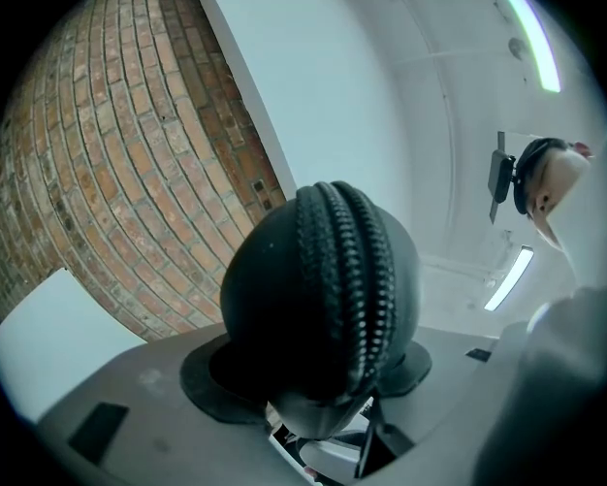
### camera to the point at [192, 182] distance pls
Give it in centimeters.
35.7 centimeters

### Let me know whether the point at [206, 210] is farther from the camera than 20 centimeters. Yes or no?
yes

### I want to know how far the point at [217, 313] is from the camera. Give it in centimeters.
47.7 centimeters

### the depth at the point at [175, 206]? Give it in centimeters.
34.0 centimeters

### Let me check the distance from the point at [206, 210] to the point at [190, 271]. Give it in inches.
7.9 inches

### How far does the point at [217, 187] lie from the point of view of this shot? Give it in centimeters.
41.0 centimeters

